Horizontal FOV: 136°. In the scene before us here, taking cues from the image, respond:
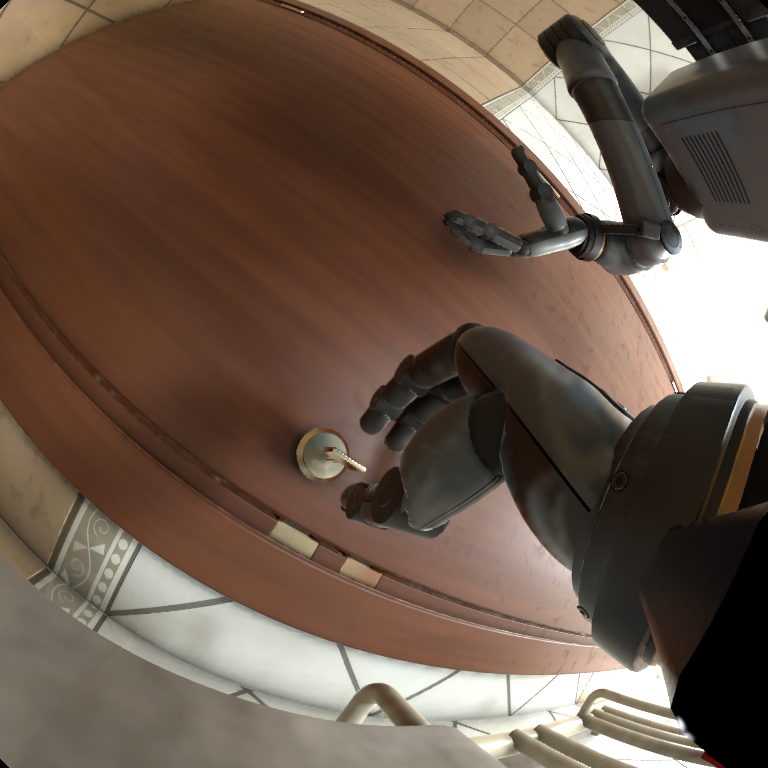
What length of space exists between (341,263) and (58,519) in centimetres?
35.7

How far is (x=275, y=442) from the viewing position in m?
0.25

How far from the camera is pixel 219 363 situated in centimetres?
24.0

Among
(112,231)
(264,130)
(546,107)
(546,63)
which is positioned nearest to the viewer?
(112,231)

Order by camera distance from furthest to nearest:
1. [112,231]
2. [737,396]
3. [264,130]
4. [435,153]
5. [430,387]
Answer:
[435,153] > [264,130] > [112,231] > [430,387] > [737,396]

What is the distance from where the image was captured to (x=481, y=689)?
11.05 inches

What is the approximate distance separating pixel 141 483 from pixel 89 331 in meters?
0.14

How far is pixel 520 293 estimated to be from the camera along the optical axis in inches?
16.92

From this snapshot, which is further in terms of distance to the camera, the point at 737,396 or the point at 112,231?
the point at 112,231

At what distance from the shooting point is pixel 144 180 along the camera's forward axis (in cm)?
22.4

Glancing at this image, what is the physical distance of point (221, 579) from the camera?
195 mm

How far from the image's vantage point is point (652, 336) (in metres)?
0.74

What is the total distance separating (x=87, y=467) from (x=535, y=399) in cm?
28.2

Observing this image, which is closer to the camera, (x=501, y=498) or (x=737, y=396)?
(x=737, y=396)

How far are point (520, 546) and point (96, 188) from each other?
641mm

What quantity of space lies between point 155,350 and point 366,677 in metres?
0.36

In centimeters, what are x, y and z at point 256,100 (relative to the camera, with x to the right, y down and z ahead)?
(-17.6, -39.1, 29.9)

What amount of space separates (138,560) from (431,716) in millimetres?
377

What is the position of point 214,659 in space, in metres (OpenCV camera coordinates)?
(-0.147, 0.238, 0.180)

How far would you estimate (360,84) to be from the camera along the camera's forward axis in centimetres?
39.5

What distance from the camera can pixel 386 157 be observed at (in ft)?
1.22

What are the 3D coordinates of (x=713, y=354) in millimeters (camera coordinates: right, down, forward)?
(1989, -178, 1218)
